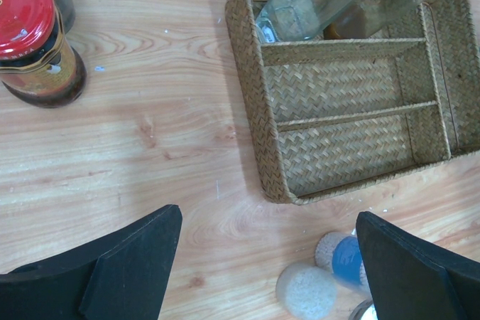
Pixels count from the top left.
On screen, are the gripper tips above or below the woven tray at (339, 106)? Below
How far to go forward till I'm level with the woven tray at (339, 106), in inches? 10.2 in
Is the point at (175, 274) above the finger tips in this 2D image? No
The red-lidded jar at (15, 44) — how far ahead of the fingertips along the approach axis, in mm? 86 mm
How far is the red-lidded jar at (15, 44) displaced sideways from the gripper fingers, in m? Left 0.148 m
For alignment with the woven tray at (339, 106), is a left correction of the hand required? No
